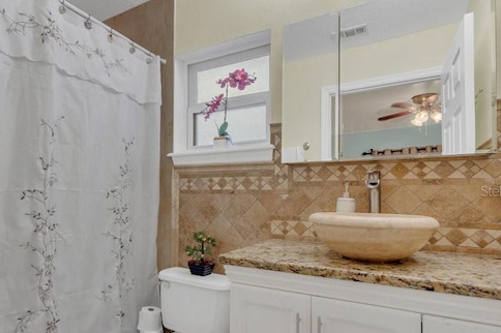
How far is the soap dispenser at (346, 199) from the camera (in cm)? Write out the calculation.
Edges: (346, 181), (346, 212)
Actual size ≈ 13.9 cm
Apparent size = 212 − 181 = 31 px
Focal length ≈ 310 px
Depth = focal length × actual size / apparent size = 310 × 13.9 / 31 = 139.0 cm
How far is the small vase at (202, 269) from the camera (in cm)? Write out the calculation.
Edges: (187, 265), (214, 266)
Actual size ≈ 14.0 cm
Apparent size = √((214 − 187)² + (266 − 265)²) = 27 px
Depth = focal length × actual size / apparent size = 310 × 14.0 / 27 = 160.7 cm
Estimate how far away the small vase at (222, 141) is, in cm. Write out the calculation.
Edges: (213, 142), (232, 142)
Actual size ≈ 11.2 cm
Apparent size = 232 − 213 = 19 px
Depth = focal length × actual size / apparent size = 310 × 11.2 / 19 = 182.7 cm
